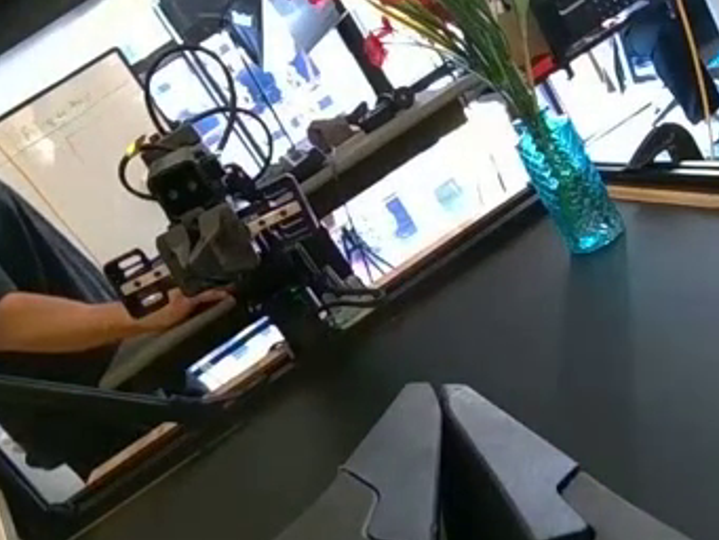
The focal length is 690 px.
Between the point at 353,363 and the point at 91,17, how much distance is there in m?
3.293

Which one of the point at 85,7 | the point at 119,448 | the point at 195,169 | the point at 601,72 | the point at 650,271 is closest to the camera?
the point at 650,271

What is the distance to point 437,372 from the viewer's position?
0.578 metres

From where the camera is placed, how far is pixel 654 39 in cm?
251.4

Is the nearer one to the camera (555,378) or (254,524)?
(555,378)

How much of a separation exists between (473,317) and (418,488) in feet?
1.921

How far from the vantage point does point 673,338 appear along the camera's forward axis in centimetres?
42.4

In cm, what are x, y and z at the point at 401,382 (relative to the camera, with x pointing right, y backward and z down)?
(3.8, -60.3, 10.0)

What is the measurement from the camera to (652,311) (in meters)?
0.465

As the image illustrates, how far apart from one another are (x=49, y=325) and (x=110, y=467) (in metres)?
0.243

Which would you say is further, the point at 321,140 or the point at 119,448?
the point at 321,140

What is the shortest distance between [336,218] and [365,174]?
0.308ft

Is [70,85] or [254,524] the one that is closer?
[254,524]

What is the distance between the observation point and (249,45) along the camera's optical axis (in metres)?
3.382

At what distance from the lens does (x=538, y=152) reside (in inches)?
23.53

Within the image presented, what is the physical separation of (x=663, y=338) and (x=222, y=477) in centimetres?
42.0

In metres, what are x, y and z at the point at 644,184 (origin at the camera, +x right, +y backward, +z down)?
(0.282, -0.672, -0.084)

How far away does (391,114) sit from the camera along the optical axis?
4.019 ft

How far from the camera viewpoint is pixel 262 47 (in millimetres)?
3357

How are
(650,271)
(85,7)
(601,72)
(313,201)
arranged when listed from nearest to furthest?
(650,271), (313,201), (601,72), (85,7)

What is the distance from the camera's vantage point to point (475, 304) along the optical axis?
670 millimetres

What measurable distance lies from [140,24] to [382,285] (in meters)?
3.130

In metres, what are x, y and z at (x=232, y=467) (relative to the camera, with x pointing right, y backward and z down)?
(-0.120, -0.653, 0.188)
